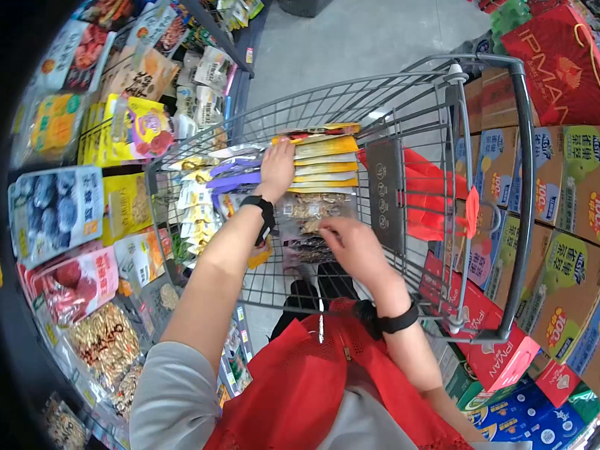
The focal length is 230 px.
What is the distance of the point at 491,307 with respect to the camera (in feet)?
1.891

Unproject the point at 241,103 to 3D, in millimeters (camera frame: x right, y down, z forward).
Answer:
(-328, -625, 1051)

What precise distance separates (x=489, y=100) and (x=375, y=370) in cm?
107.2

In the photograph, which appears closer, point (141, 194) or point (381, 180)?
point (381, 180)

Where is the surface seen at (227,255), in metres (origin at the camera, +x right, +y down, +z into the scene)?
(-0.101, 0.039, 0.304)

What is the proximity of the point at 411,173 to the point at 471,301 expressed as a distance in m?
0.703

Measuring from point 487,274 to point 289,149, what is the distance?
0.794 meters

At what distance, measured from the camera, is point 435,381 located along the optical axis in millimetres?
239

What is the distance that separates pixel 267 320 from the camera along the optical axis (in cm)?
140.5

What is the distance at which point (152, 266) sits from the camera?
2.040 ft

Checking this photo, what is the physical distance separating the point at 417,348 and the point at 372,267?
141mm

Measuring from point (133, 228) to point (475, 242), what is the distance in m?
1.249

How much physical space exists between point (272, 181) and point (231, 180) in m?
0.185

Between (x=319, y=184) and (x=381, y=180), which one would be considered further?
(x=319, y=184)

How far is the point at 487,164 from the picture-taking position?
2.217 feet

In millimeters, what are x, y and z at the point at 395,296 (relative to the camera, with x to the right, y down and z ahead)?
(127, 96, 282)

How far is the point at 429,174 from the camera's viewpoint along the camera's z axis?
0.389 m

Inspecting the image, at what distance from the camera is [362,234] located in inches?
12.33

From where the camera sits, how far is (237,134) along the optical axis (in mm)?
1068

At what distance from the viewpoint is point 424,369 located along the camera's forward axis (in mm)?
248
